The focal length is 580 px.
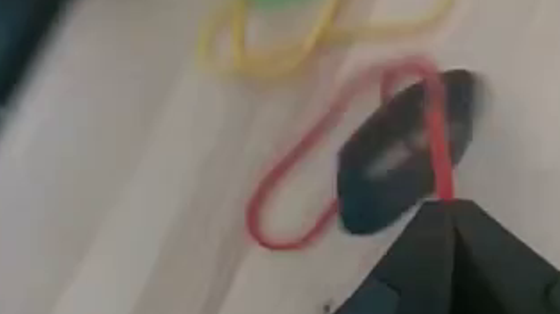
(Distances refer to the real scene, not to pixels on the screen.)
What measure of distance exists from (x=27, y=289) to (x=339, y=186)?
0.340ft

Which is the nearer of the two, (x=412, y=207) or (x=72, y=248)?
(x=412, y=207)

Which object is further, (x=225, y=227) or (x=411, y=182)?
(x=225, y=227)

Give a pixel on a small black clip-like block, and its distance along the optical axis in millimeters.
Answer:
(396, 148), 162 millimeters

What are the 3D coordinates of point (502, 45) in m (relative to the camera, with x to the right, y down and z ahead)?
(0.069, -0.035, 0.172)

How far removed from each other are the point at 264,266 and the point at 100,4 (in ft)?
0.34

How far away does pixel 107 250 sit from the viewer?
193 millimetres

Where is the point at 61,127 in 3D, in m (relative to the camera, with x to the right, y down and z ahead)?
(-0.069, -0.010, 0.203)

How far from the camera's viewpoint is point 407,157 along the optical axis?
16.1 centimetres

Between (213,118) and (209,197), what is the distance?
0.03m

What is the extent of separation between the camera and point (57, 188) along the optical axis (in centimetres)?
20.0

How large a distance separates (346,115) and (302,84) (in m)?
0.02

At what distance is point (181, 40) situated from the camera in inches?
7.75

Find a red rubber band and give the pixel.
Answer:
(284, 191)

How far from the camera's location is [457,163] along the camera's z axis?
168mm

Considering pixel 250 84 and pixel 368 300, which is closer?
pixel 368 300

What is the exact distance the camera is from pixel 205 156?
190 millimetres

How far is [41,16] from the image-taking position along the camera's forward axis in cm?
20.5

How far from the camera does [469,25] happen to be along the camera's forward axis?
0.573ft
